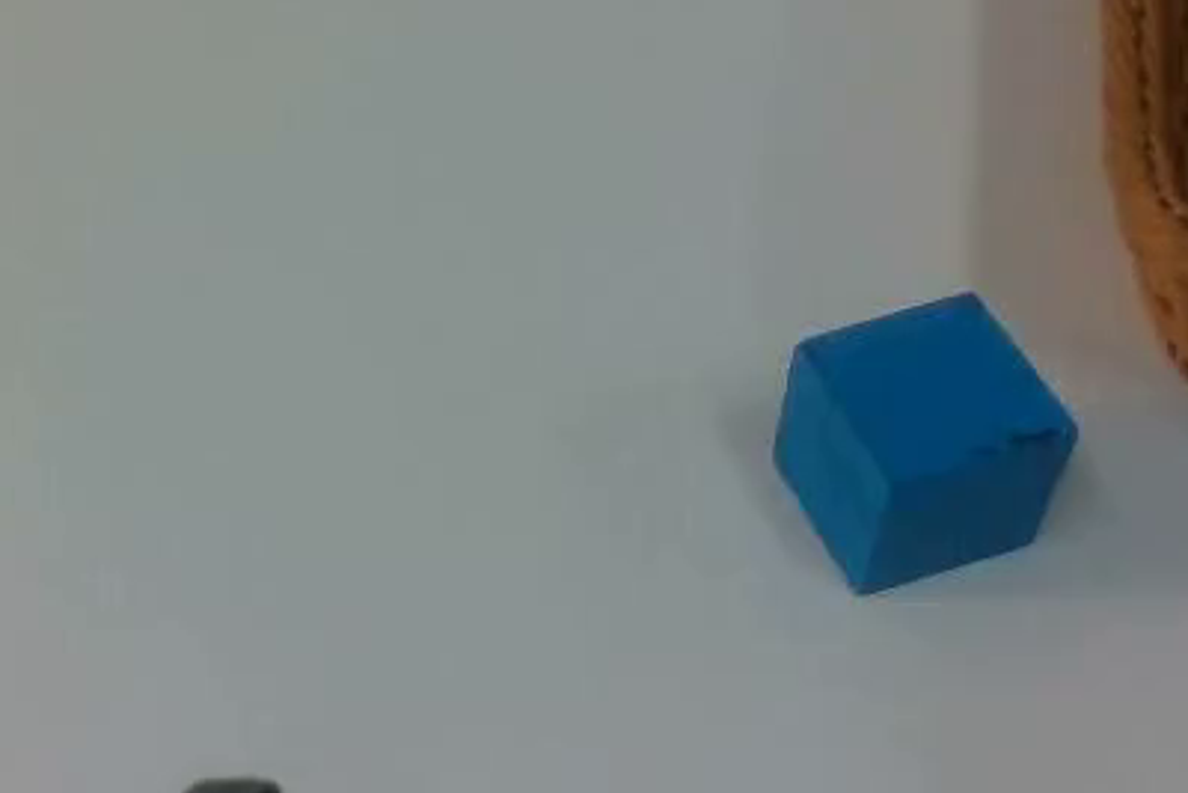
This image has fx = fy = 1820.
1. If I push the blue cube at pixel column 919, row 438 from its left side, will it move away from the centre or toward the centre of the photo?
away from the centre
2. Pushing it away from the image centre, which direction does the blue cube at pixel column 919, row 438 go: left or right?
right
